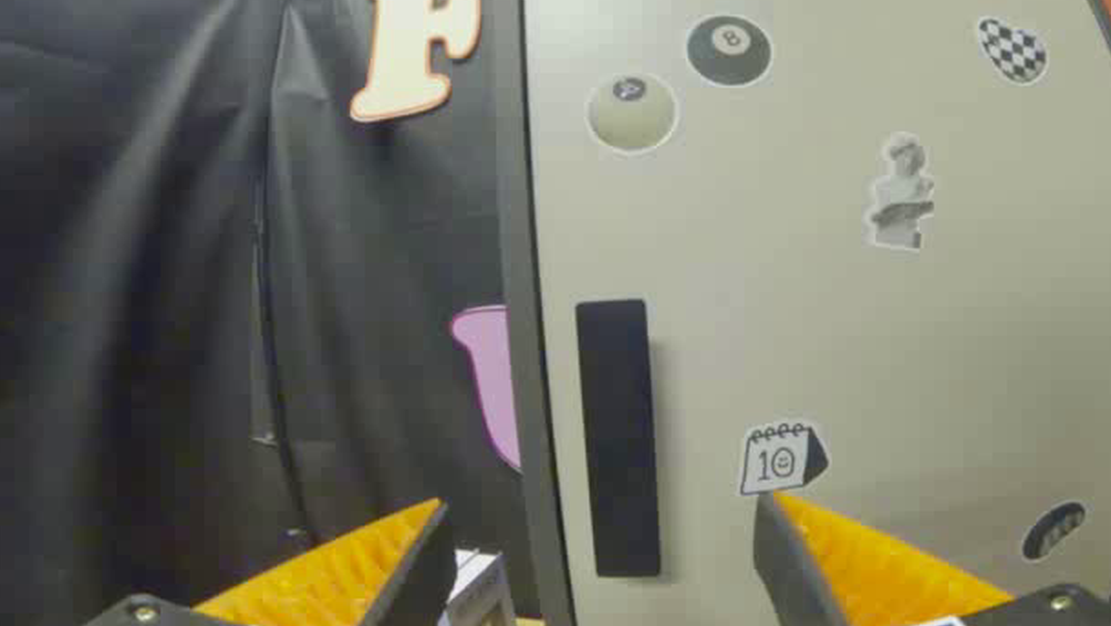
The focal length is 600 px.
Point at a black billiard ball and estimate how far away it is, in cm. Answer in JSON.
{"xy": [728, 48], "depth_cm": 28.8}
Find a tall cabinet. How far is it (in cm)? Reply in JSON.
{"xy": [836, 322], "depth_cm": 26.8}
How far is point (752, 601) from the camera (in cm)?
26.1
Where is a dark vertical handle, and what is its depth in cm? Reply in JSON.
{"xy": [617, 438], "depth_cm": 27.1}
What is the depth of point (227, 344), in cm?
87.9
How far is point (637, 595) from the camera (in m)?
0.272
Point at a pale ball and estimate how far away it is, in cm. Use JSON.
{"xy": [632, 112], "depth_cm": 29.4}
